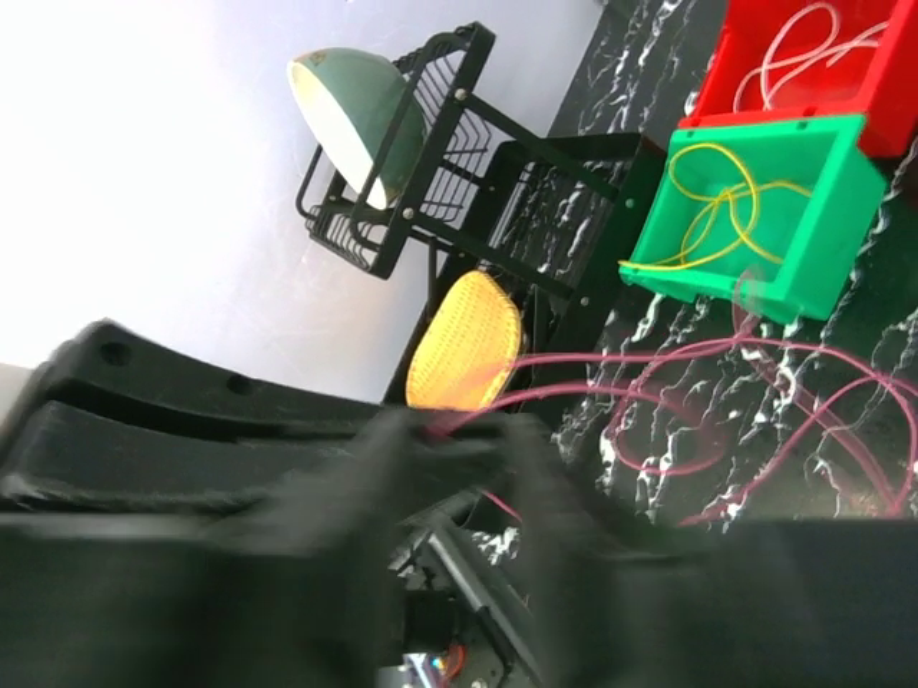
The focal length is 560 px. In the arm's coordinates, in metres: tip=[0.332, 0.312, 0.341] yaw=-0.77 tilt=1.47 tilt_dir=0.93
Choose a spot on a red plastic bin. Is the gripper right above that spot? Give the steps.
Red plastic bin: pixel (868, 82)
Going straight down, the gripper lands at: (908, 558)
Offset right in the image ≈ 0.098 m, ignoring height (the point only appears left of the landing spot because of the viewpoint)
Offset up in the image ≈ 0.248 m
Image right, in the arm's axes = (cos(yaw), sin(yaw)) = (cos(-0.77), sin(-0.77)) = (0.718, -0.696)
Image up, in the arm's axes = (-sin(yaw), cos(yaw)) = (0.696, 0.718)
Move = offset right × image right + offset up × image up = 0.098 × (0.718, -0.696) + 0.248 × (0.696, 0.718) = (0.243, 0.110) m
Goal = tip + move = (0.332, 0.312) + (0.243, 0.110) = (0.575, 0.422) m
Length of the move = √(0.243² + 0.110²) = 0.267 m
Lined up (within 0.02 m)? 0.267 ≥ 0.02, so no
